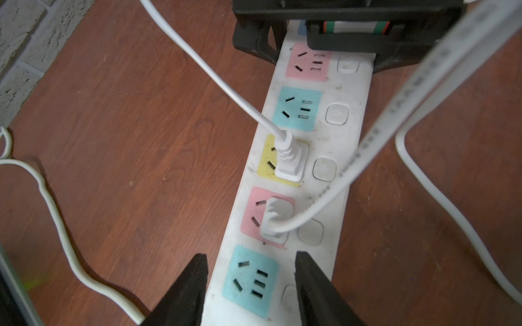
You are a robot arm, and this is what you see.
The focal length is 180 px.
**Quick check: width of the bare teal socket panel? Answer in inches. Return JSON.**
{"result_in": 1.3}

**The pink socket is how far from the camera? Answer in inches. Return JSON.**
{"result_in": 5.2}

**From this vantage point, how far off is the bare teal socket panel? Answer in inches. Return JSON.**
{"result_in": 4.7}

